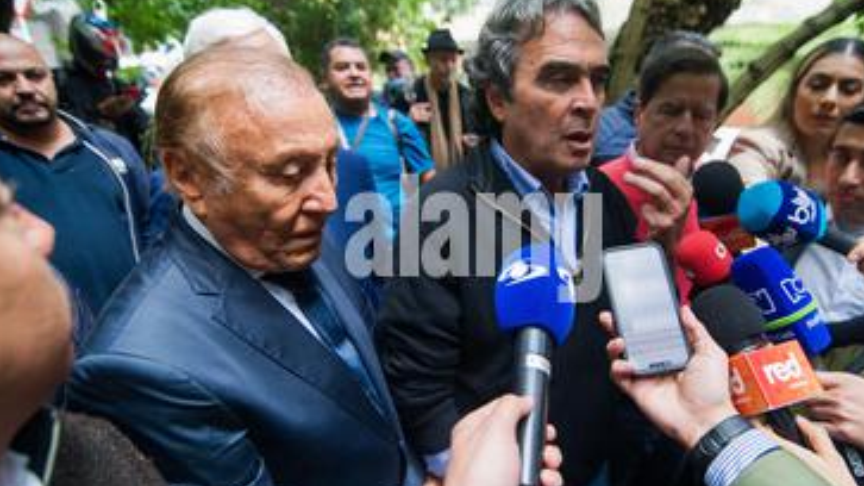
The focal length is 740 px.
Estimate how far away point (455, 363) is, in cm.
108.9
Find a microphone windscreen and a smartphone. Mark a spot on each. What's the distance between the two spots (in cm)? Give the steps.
Microphone windscreen: pixel (781, 298), depth ≈ 86.3 cm
Smartphone: pixel (646, 308), depth ≈ 79.0 cm
Offset across the image ≈ 17.4 cm
Depth offset = 86.3 - 79.0 = 7.3 cm
Distance = √(offset across the image² + depth offset²) = √(17.4² + 7.3²) = 18.9 cm
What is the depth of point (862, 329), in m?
1.070
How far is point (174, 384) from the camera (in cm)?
70.4
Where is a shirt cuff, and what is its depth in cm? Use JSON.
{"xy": [736, 460], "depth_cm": 67.4}
